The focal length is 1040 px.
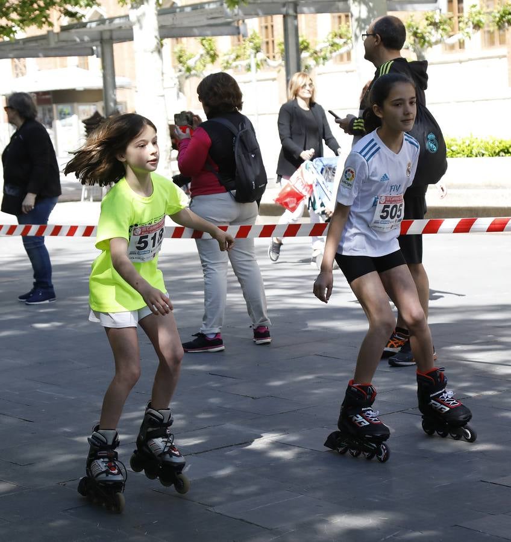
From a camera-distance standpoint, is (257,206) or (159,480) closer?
(159,480)

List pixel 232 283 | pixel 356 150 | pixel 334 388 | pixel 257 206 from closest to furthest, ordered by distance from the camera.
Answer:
pixel 356 150 < pixel 334 388 < pixel 257 206 < pixel 232 283

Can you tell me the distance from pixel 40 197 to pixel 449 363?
4.83 metres

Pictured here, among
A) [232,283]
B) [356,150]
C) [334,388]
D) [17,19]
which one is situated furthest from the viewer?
[17,19]

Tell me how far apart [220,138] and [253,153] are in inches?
9.8

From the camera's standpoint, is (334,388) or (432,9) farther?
(432,9)

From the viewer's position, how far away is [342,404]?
15.9 ft

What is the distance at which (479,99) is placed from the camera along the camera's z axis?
41.8 m

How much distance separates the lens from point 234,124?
715 centimetres

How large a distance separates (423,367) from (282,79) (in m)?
50.3

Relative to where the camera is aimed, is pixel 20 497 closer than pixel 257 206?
Yes

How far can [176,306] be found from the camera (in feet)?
30.6

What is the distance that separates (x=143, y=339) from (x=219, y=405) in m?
2.22

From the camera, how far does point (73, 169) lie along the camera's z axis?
445cm

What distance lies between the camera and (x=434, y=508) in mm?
3975

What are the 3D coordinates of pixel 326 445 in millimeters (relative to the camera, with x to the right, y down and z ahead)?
(330, 815, 4824)

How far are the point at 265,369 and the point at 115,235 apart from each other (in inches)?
105

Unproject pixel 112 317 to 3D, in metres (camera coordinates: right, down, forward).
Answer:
(-0.59, 0.19, 4.31)

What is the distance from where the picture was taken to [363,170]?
15.7 feet

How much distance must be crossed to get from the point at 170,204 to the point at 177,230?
238 centimetres

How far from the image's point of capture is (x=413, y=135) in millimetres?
6246

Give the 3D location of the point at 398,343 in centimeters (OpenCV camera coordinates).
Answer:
(94, 48, 680)

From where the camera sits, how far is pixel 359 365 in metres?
4.83
